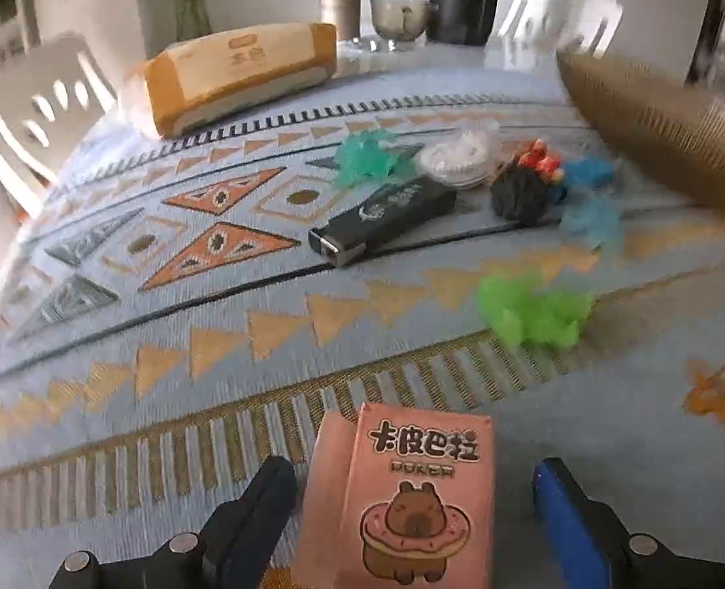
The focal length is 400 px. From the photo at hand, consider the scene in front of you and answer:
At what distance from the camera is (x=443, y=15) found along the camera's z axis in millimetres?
554

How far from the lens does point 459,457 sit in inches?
3.84

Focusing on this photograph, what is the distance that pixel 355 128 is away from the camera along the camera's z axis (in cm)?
29.4

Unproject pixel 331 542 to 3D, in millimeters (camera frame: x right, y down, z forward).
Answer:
(-9, 61, 86)

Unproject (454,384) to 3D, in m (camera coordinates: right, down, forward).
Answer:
(0.032, 0.032, 0.137)

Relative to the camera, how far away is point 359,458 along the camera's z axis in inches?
3.93

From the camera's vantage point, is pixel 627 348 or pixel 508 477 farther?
pixel 627 348

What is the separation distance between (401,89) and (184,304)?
12.10 inches

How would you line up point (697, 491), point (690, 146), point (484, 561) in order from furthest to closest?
point (690, 146) > point (697, 491) > point (484, 561)

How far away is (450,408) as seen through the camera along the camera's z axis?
13.1 cm

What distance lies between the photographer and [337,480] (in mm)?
99

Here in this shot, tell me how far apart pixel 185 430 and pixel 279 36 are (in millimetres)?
345

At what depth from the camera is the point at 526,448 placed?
0.118 meters

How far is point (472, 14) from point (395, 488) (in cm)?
70.3

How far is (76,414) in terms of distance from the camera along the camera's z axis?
13.4 centimetres

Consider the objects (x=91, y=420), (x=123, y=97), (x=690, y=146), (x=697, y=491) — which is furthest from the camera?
(x=123, y=97)

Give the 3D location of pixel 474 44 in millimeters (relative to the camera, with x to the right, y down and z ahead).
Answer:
(174, -441, 581)

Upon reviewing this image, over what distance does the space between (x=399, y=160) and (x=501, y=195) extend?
0.072 m

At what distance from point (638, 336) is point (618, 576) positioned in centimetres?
13.1

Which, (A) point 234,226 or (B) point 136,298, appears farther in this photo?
(A) point 234,226

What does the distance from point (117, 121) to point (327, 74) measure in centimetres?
25.9

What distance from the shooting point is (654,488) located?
0.102 meters

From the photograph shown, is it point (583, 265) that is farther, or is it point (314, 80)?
point (314, 80)
